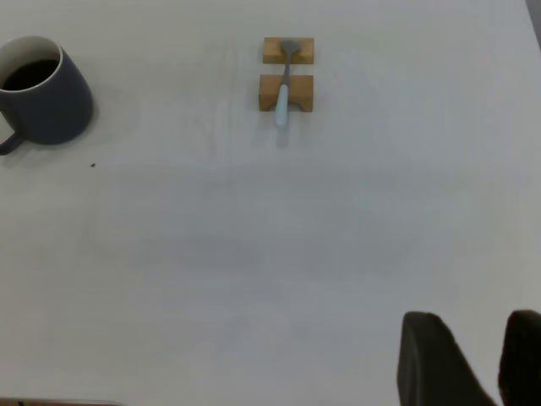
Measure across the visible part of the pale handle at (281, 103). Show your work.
Physical size ≈ 4.8 cm
Edges: (280, 129), (282, 85)
Apparent size = √((282 - 280)² + (129 - 85)²) = 44 px
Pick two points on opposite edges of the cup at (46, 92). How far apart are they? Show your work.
Physical size ≈ 10.9 cm
Edges: (46, 39), (46, 144)
Apparent size = 144 - 39 = 105 px
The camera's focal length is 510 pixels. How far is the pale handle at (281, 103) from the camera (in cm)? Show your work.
Depth = focal length × physical size / apparent size = 510 × 4.8 / 44 = 55.6 cm
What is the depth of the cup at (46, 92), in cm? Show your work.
Depth = focal length × physical size / apparent size = 510 × 10.9 / 105 = 52.9 cm
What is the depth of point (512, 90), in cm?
60.2
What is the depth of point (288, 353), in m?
0.455
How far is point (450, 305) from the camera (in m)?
0.475
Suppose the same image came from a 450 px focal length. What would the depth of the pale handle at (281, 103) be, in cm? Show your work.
Depth = focal length × physical size / apparent size = 450 × 4.8 / 44 = 49.1 cm
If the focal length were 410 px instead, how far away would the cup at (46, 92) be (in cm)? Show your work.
Depth = focal length × physical size / apparent size = 410 × 10.9 / 105 = 42.6 cm
